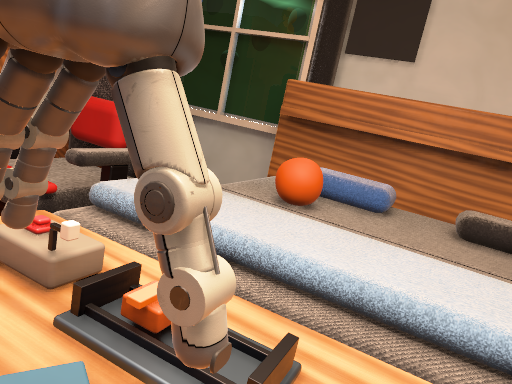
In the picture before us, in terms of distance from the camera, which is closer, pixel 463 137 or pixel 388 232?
pixel 388 232

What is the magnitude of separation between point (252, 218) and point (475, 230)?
1091 mm

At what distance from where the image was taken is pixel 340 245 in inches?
39.86

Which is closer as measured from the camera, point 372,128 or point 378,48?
point 372,128

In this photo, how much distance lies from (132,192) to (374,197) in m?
1.178

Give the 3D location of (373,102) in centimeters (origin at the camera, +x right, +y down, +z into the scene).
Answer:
(69.3, -52.8, 228.7)

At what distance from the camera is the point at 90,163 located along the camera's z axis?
1442 mm

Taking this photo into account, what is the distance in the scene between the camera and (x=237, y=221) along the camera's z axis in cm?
103.4

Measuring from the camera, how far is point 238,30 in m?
2.851

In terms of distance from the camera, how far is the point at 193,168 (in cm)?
16.3

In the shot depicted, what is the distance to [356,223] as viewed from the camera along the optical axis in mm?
1619

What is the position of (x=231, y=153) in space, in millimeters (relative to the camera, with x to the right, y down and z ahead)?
(-195, -306, 3087)

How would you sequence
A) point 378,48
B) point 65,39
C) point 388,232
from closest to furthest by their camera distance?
point 65,39
point 388,232
point 378,48

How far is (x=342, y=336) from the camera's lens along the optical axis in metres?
0.739

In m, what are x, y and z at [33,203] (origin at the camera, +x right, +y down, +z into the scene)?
(-0.157, 0.008, 0.273)

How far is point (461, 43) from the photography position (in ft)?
7.567

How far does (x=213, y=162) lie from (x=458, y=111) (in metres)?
1.809

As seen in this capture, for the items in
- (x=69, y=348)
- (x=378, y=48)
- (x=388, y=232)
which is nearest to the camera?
(x=69, y=348)

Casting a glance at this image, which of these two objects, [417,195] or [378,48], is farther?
[378,48]

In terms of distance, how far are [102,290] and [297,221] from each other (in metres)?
0.756

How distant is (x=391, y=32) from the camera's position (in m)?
2.455

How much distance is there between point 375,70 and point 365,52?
0.135 m

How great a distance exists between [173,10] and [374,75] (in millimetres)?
2615
